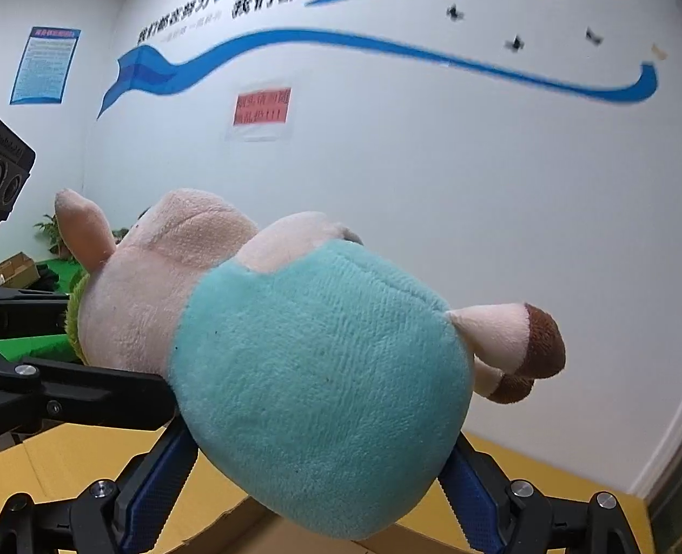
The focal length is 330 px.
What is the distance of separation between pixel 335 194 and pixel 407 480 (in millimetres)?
847

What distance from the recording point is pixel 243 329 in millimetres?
91

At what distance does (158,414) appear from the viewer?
93 mm

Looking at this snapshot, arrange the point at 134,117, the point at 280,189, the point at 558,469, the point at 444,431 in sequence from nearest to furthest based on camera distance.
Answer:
the point at 444,431, the point at 558,469, the point at 280,189, the point at 134,117

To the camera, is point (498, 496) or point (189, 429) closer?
point (498, 496)

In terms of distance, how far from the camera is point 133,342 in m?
0.104

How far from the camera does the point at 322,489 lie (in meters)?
0.078

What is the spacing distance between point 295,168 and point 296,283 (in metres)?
0.900

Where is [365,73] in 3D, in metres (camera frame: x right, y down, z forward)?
(0.079, -0.561, 0.787)

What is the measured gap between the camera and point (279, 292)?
0.094m

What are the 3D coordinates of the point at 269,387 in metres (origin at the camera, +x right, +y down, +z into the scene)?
(-0.019, 0.029, 0.084)

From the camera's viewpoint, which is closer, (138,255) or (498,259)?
(138,255)

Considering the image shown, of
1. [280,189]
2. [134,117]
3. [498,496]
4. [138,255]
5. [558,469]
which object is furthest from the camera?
[134,117]

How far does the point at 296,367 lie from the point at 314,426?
0.053ft

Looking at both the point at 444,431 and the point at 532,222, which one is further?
the point at 532,222

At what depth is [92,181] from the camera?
1615 millimetres

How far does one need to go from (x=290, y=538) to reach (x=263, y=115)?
109.0cm

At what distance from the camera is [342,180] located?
34.04 inches

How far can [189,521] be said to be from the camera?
36.7cm

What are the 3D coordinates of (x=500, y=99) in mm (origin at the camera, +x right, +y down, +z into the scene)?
(379, -434, 645)

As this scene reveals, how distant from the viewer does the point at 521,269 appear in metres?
0.679

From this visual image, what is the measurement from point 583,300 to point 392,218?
0.503m

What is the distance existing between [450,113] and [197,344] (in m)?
0.805
